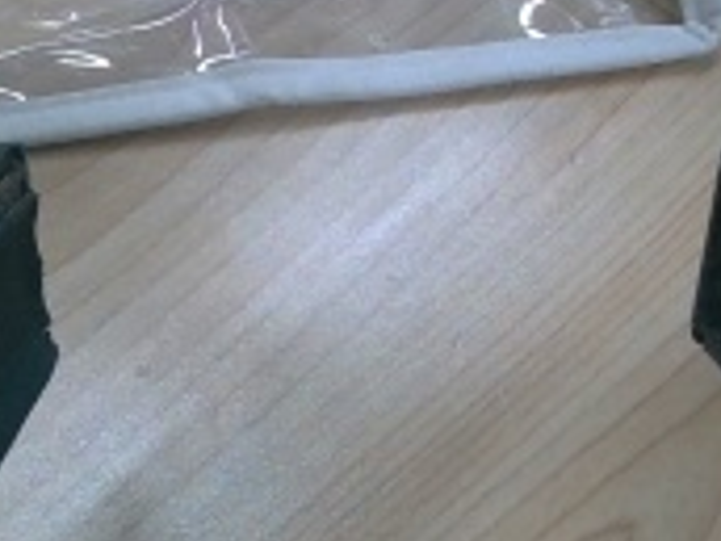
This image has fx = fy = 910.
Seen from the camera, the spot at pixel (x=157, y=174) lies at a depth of 17 centimeters.
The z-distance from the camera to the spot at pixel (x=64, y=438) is 15 centimeters.
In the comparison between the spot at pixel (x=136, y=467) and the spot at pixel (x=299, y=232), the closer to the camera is the spot at pixel (x=136, y=467).
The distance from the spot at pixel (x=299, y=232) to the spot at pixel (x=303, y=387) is 3 centimeters.
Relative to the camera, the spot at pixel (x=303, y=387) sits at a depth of 16 centimeters.
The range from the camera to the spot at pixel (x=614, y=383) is 17 centimeters.
